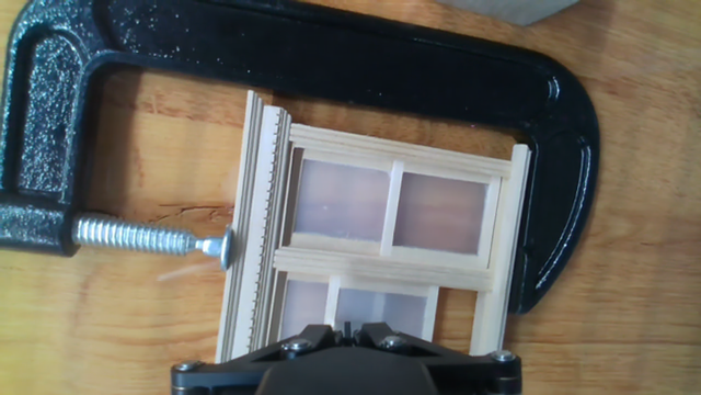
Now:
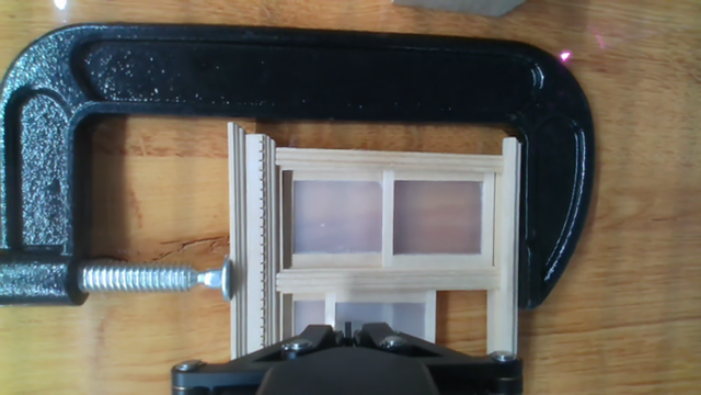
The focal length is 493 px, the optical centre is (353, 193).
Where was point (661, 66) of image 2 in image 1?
[668, 96]
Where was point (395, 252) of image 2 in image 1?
[395, 244]
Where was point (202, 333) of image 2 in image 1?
[189, 301]
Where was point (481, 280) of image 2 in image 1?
[474, 281]
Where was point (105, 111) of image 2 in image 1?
[124, 61]
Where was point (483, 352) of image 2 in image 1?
[465, 353]
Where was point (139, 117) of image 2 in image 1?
[155, 74]
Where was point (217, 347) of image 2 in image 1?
[203, 317]
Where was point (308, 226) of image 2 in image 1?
[311, 207]
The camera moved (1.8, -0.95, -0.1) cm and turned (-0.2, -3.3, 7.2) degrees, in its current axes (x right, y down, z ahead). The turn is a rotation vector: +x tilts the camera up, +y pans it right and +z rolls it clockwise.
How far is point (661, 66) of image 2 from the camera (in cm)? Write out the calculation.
Match in image 1: (668, 96)
Lens distortion: small
Without the rotation = (668, 96) rotated by (0.2, 3.3, -7.2) degrees = (694, 48)
Parallax in x = 694 - 661 = 33 px
Pixels from centre = 694 - 353 = 341 px
Depth = (focal length * move right - pixels from centre * move ahead) / parallax = (493 * 1.8 - 341 * (-0.1)) / 33 = (887.4 - (-34.1)) / 33 = 921.5 / 33 = 27.9 cm
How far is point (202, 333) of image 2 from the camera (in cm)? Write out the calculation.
Match in image 1: (189, 301)
Lens distortion: small
Without the rotation = (189, 301) rotated by (0.2, 3.3, -7.2) degrees = (234, 315)
Parallax in x = 234 - 202 = 32 px
Pixels from centre = 234 - 353 = -119 px
Depth = (focal length * move right - pixels from centre * move ahead) / parallax = (493 * 1.8 - (-119) * (-0.1)) / 32 = (887.4 - 11.9) / 32 = 875.5 / 32 = 27.4 cm
